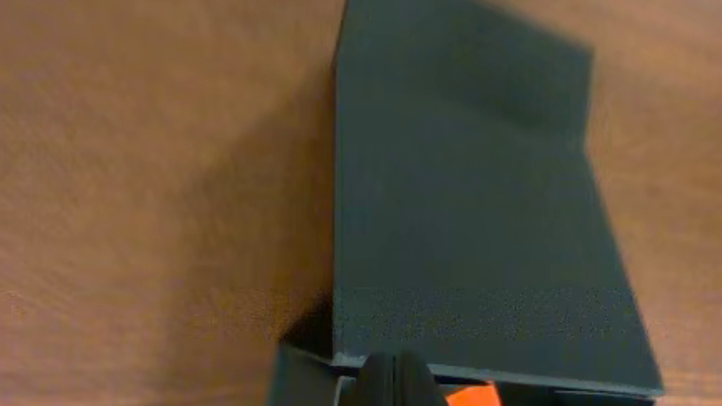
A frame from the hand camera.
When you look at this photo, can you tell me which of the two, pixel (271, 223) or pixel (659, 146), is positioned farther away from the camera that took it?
pixel (659, 146)
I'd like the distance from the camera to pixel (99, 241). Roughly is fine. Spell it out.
eleven inches
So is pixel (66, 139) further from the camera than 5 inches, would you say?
yep
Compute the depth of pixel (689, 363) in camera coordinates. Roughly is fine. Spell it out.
seventeen inches
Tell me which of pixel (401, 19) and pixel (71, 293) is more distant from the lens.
pixel (401, 19)
